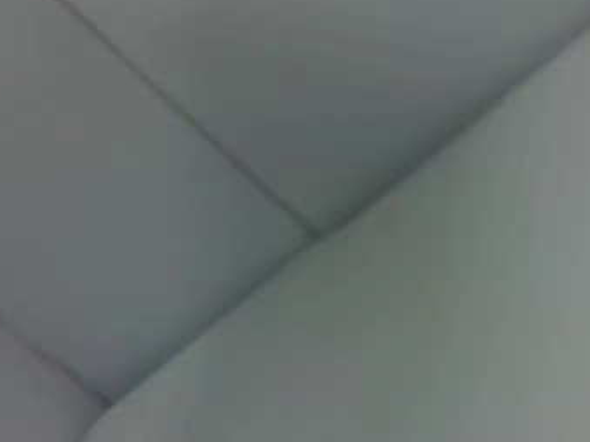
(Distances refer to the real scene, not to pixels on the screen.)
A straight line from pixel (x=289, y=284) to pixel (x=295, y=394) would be 0.249 metres long.
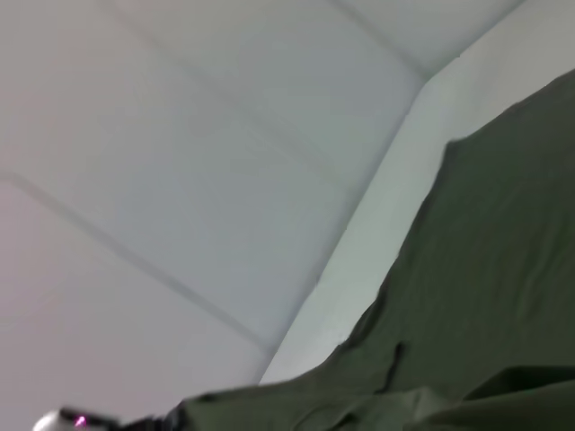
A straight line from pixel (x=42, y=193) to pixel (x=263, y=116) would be 0.450 metres long.
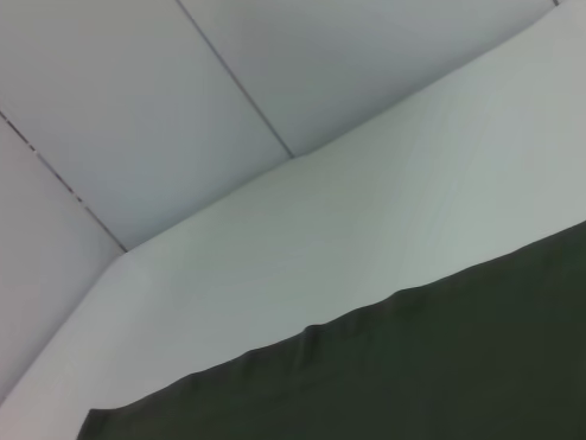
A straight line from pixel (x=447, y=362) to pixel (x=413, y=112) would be 0.478 metres long.
